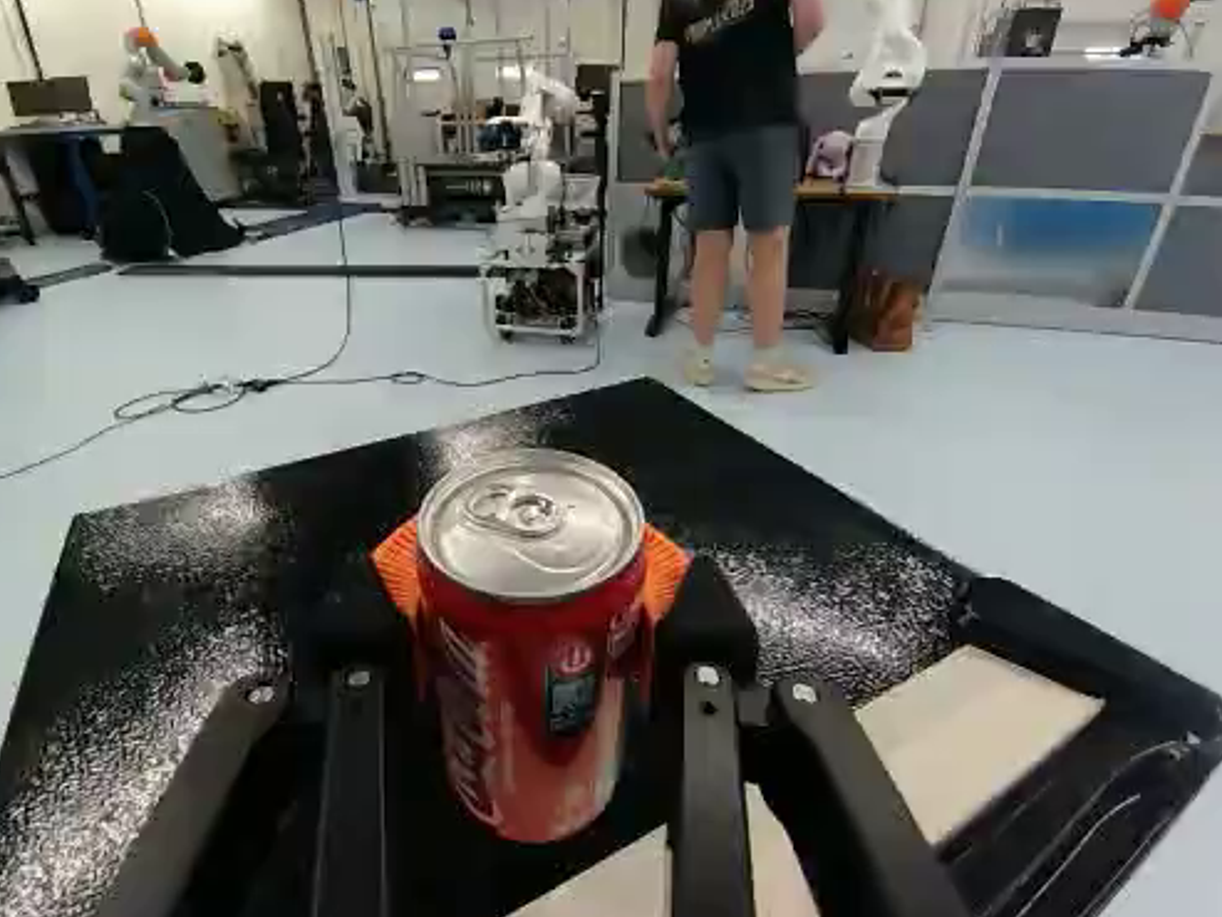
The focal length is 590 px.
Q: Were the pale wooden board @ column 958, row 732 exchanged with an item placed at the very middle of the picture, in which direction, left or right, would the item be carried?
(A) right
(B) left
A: A
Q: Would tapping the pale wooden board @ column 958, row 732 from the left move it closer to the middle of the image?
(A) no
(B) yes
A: A
